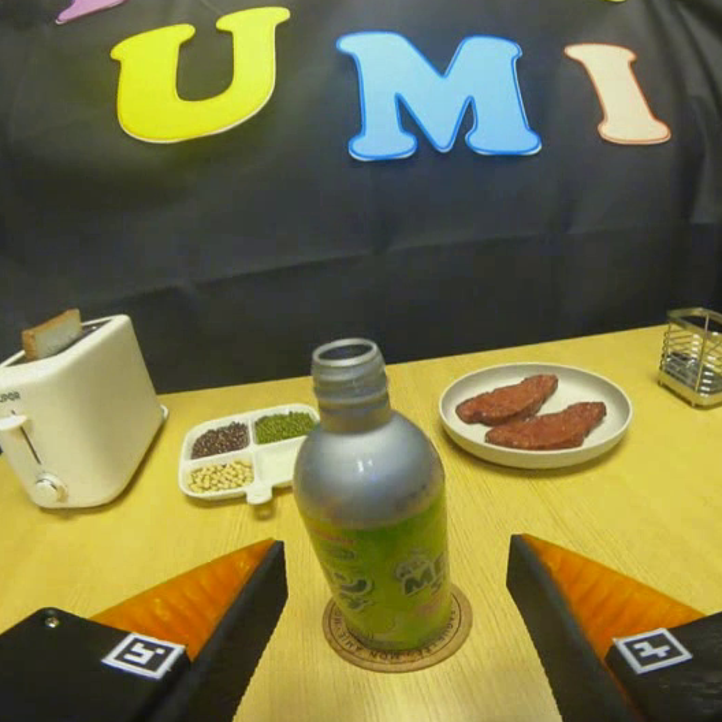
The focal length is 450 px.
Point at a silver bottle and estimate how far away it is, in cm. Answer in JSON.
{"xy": [375, 491], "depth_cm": 14.9}
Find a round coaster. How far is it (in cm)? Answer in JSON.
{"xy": [401, 659], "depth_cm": 19.9}
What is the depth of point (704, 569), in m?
0.219
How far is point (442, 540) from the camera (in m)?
0.177
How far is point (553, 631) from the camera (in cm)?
9.3
